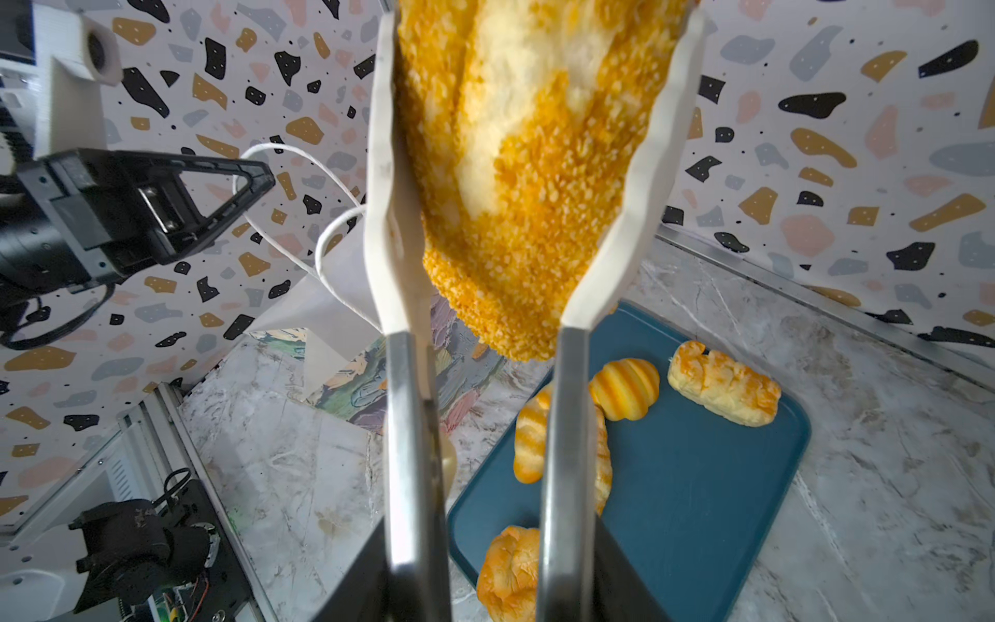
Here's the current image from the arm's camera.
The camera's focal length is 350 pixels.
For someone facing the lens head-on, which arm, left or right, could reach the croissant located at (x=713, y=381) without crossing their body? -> Left
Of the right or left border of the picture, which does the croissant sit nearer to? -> Right
